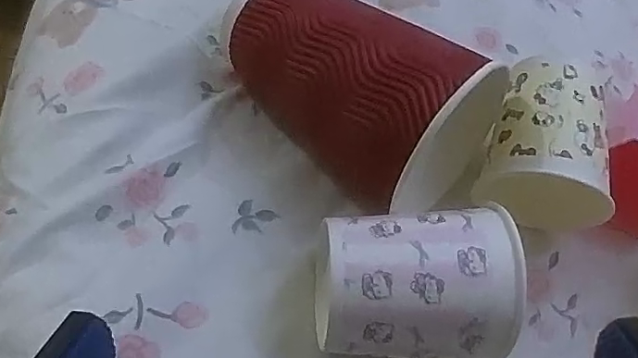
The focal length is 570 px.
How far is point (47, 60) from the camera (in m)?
0.273
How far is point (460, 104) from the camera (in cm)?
22.1
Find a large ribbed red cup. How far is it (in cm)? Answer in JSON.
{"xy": [393, 108], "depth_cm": 22.8}
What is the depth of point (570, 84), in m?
0.261
